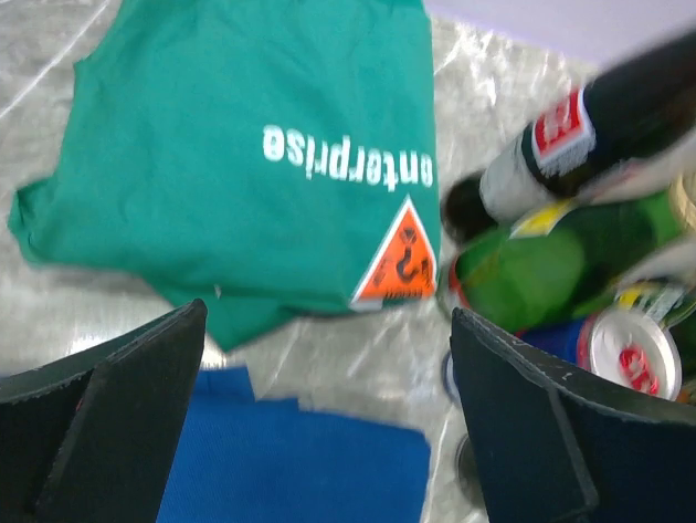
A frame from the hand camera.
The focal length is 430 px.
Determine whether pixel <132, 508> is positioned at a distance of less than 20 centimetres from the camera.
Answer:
Yes.
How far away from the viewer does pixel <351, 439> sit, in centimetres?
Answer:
23.3 centimetres or so.
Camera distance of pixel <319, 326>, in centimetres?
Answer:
Approximately 29.3 centimetres.
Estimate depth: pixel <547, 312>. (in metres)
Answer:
0.243 metres or so.
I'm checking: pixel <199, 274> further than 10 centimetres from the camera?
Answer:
Yes.
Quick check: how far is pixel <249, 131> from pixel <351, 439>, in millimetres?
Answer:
I'd say 187 millimetres.
